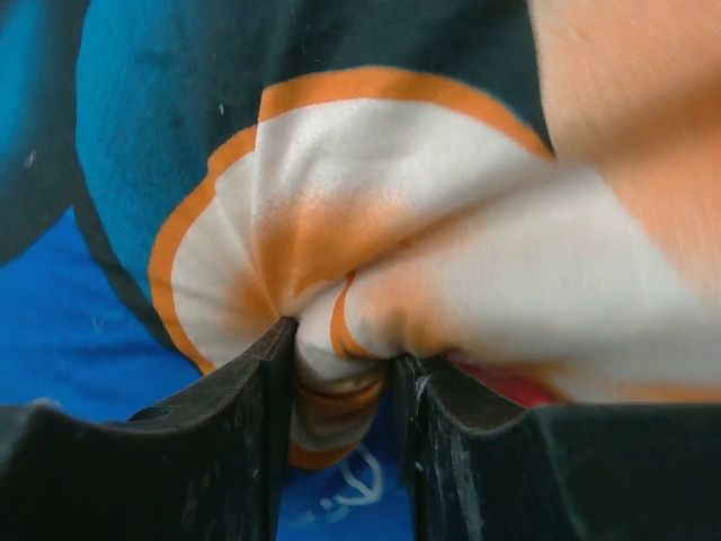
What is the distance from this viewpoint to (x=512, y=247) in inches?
3.82

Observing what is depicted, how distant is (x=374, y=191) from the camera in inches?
4.04

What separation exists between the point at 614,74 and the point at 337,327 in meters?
0.081

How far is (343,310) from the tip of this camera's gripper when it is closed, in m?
0.041

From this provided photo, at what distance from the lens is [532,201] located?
0.315ft

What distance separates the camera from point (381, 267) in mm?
107

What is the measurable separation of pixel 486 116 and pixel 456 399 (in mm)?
59

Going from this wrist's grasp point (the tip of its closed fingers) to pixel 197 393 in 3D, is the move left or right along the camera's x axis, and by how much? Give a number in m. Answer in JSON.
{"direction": "left", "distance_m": 0.025}

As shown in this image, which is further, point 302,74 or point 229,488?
point 302,74

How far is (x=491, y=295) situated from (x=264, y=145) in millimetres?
65

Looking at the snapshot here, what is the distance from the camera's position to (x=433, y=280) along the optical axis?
10.0 centimetres

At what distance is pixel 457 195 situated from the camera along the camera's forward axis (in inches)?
3.82

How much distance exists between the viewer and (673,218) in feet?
0.288

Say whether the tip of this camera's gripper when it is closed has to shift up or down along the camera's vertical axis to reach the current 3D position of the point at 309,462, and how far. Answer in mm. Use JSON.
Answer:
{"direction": "down", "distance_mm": 39}

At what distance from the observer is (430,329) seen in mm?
100

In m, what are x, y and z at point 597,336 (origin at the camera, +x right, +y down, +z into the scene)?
(0.050, 0.014, 0.094)

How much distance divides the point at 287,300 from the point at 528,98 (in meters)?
0.077

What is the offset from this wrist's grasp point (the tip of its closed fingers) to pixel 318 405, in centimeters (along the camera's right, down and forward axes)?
(-0.6, 1.9, -2.5)

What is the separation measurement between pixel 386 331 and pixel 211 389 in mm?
41

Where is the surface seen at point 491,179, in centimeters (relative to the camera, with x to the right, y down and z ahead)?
(2.8, -2.0, 9.5)

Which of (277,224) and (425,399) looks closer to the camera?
(425,399)

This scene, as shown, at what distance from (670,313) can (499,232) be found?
1.47 inches

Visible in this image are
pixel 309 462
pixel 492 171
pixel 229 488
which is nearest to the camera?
pixel 229 488

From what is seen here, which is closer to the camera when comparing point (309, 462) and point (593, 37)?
point (593, 37)

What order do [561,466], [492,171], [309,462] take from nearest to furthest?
[561,466]
[492,171]
[309,462]

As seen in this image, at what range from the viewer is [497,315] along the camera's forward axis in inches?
3.77

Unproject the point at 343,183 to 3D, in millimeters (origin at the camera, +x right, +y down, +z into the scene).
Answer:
(-5, -21, 104)
